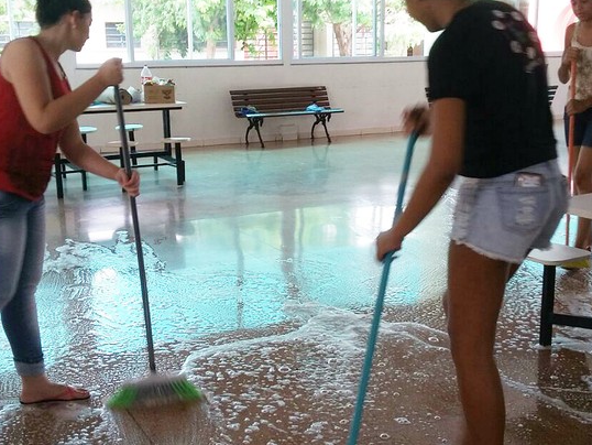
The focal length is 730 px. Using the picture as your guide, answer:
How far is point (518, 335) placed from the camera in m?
3.20

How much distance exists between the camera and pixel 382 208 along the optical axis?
5.81m

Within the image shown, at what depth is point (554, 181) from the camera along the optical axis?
1.72m

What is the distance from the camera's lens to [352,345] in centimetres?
311

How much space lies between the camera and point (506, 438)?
2.34 m

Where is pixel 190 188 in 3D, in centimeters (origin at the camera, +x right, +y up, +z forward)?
(-97, 31, 674)

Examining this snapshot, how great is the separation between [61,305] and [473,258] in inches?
99.2

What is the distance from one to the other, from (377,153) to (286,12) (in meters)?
2.64

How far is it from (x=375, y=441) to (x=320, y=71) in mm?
8674

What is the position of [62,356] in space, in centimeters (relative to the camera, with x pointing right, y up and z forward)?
(-98, -56, 307)

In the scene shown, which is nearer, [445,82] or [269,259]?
[445,82]

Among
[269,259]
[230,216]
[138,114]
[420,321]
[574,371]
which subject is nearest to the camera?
[574,371]

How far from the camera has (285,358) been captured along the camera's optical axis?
299 cm

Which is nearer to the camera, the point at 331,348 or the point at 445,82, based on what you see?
the point at 445,82

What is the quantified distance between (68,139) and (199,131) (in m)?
7.39

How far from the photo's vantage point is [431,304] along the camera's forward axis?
3596 millimetres

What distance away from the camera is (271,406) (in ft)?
8.48

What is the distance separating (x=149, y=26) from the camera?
30.9ft

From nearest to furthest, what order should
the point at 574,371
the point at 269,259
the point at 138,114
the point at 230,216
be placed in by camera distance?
1. the point at 574,371
2. the point at 269,259
3. the point at 230,216
4. the point at 138,114

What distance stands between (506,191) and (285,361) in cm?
151

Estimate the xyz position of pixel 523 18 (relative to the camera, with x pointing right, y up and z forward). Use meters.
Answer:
(0.53, 0.48, 1.70)

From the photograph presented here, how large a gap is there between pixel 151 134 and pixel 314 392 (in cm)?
731

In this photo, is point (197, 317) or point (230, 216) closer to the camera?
point (197, 317)
